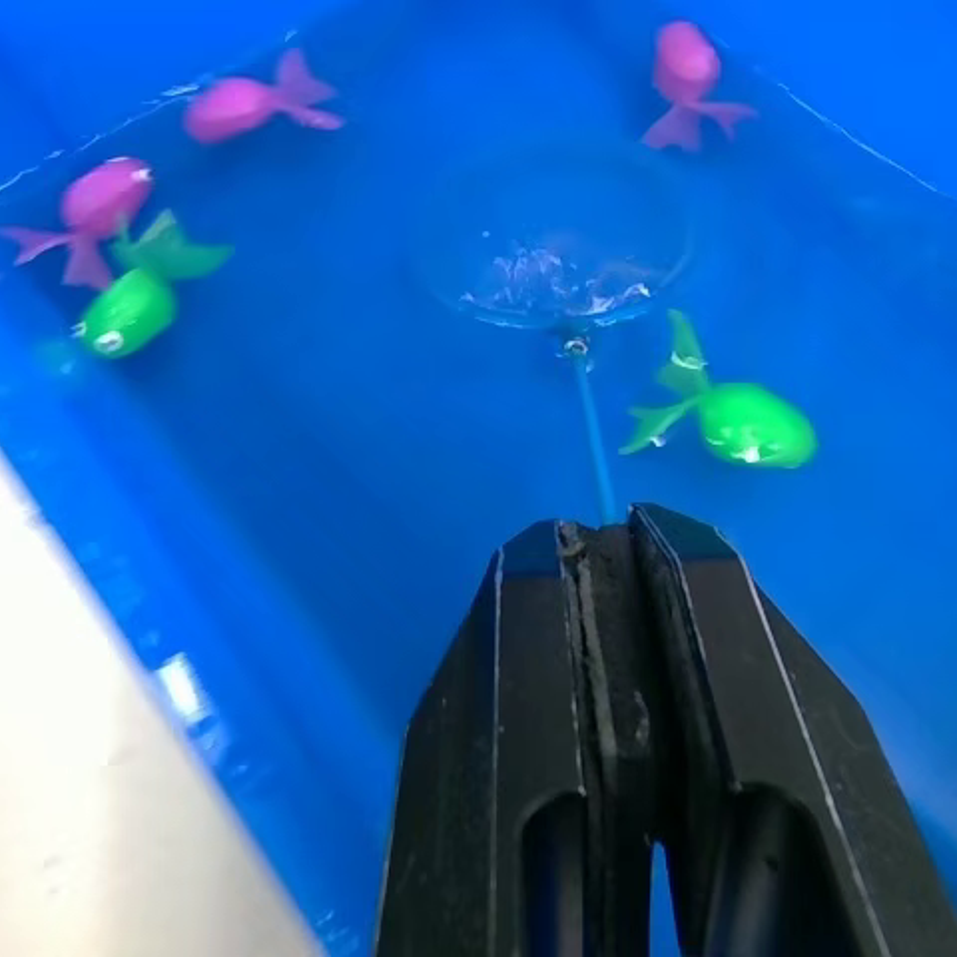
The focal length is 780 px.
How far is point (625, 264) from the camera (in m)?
0.18
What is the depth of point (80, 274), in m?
0.18
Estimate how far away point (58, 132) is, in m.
0.19
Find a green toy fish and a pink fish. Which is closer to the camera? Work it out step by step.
Green toy fish: at (750, 427), depth ~ 15.4 cm
Pink fish: at (238, 104), depth ~ 19.3 cm
Compare the depths: 15.4 < 19.3
Answer: green toy fish
